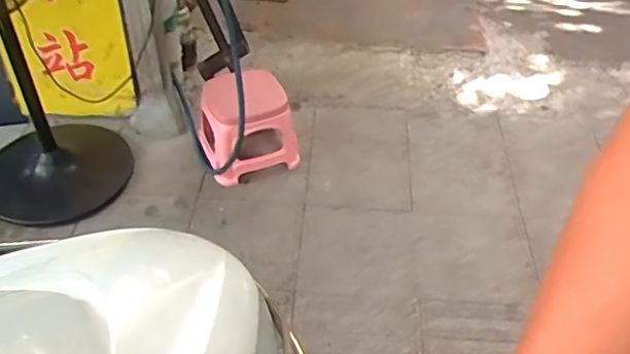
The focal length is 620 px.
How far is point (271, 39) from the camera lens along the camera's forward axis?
213.7cm

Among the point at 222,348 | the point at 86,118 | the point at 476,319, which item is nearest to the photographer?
the point at 222,348

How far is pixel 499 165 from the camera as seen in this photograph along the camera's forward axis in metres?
1.831

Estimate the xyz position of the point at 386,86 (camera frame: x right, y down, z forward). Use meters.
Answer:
(0.232, -0.293, 2.017)

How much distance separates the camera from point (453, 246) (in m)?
1.577

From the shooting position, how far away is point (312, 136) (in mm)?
1818

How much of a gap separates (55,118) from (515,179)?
135.8 cm

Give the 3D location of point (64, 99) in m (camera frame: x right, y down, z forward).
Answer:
(-0.738, -0.229, 1.829)

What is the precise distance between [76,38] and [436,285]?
1158 millimetres

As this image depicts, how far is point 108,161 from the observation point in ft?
5.492

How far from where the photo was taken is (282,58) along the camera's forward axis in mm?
2052

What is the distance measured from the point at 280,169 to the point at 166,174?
1.013ft

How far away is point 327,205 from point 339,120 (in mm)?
350

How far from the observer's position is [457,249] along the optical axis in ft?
5.145

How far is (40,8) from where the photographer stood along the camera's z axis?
159.9cm

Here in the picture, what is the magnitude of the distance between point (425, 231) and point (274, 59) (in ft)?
2.619

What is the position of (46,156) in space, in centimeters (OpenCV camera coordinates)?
(-70.1, -5.2, 162.3)

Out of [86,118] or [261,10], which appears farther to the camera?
[261,10]

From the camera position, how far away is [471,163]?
1845 millimetres

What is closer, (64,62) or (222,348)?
(222,348)

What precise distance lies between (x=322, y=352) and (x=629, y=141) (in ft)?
3.630

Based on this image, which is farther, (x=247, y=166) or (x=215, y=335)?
(x=247, y=166)

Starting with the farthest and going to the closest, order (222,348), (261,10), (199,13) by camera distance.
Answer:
(261,10) → (199,13) → (222,348)
